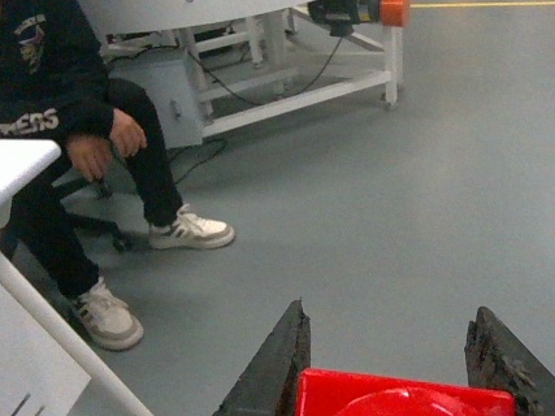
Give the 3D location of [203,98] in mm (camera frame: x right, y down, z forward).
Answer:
(-305, -458, 2220)

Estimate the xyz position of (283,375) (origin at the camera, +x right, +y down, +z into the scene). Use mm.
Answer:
(1, 24, 76)

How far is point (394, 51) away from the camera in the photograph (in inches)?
84.04

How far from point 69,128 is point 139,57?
2.170ft

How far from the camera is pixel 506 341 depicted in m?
0.082

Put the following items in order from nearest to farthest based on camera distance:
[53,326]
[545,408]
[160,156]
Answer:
[545,408]
[53,326]
[160,156]

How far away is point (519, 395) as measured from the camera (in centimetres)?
7.1

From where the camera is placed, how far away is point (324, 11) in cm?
197.5

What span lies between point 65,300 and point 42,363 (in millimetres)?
750

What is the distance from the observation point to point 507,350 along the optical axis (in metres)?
0.080

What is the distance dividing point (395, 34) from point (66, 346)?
5.709 feet

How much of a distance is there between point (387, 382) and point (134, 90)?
4.710 ft

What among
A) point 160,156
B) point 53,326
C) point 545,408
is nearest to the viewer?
point 545,408

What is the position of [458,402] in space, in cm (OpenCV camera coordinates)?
(2.5, 2.7, 7.1)

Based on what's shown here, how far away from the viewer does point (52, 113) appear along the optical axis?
120.3 centimetres

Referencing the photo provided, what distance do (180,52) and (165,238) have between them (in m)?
0.622

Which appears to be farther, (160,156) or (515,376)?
(160,156)

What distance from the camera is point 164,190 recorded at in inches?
62.30

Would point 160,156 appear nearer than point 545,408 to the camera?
No

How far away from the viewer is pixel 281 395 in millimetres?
73

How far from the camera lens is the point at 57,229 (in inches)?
52.71

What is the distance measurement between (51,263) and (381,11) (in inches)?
53.78
